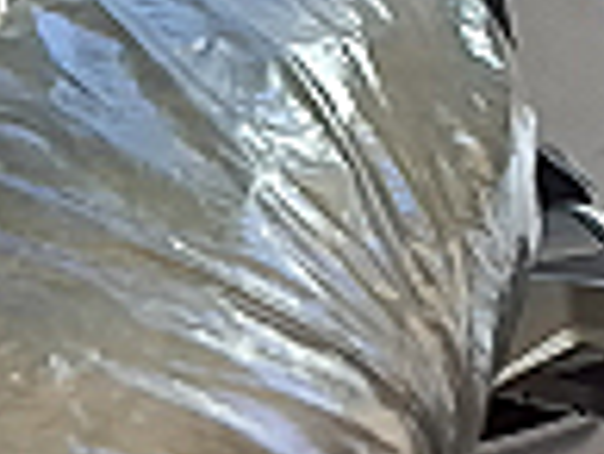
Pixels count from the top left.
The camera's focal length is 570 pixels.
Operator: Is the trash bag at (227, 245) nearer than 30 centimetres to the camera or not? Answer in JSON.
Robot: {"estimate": true}
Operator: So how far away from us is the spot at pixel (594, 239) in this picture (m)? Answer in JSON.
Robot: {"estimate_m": 0.381}
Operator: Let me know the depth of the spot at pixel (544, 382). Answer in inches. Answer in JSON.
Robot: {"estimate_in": 10.8}
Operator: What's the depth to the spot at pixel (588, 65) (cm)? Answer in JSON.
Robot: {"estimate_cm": 52.9}
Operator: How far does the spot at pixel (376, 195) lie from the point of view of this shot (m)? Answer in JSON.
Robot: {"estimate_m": 0.146}
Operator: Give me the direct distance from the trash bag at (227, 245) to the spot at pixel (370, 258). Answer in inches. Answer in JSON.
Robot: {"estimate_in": 1.4}
